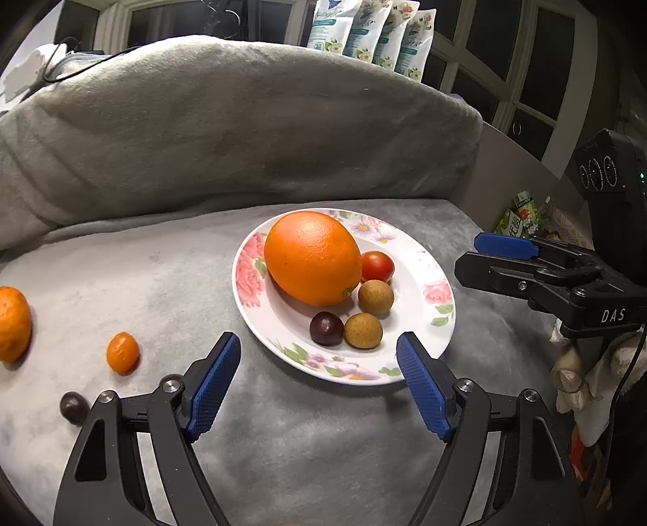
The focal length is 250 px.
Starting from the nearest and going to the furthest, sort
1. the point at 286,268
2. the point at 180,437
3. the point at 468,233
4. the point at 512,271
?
1. the point at 180,437
2. the point at 512,271
3. the point at 286,268
4. the point at 468,233

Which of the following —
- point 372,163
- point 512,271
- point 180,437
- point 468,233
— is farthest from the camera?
point 468,233

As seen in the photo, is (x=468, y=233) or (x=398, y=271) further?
(x=468, y=233)

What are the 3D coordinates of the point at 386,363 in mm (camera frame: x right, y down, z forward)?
(44, 60, 147)

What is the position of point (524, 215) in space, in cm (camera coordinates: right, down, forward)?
(59.5, -15.4, 52.6)

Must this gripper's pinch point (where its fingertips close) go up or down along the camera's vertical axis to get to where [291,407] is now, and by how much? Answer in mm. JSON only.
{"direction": "down", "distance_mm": 50}

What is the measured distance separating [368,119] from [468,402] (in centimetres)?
30.3

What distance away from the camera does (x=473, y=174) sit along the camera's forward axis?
1.406 ft

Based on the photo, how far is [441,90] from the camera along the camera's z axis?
1.000 metres

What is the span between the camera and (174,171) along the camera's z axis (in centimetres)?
20.9

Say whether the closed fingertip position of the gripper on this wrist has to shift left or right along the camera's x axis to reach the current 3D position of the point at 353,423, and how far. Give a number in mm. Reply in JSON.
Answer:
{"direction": "right", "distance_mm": 21}

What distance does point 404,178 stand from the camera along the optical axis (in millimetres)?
351

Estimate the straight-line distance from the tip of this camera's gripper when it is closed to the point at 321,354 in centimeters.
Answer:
2.6

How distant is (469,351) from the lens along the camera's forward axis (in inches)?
7.14

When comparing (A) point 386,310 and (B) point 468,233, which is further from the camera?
(B) point 468,233

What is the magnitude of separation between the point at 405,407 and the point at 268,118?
276 mm

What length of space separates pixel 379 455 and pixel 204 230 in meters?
0.252

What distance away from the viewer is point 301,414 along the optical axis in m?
0.133

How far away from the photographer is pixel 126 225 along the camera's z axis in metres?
0.221

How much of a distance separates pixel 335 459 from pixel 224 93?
11.62 inches

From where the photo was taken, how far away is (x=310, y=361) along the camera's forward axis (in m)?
0.136

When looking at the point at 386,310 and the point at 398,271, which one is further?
the point at 398,271

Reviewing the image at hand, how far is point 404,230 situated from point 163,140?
0.298 metres

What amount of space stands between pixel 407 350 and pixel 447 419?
0.043m

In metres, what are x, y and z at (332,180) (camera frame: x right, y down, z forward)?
(0.017, -0.115, 0.308)

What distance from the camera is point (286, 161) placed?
259 mm

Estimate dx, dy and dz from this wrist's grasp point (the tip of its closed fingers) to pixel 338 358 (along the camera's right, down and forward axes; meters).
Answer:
(0.012, 0.021, 0.018)
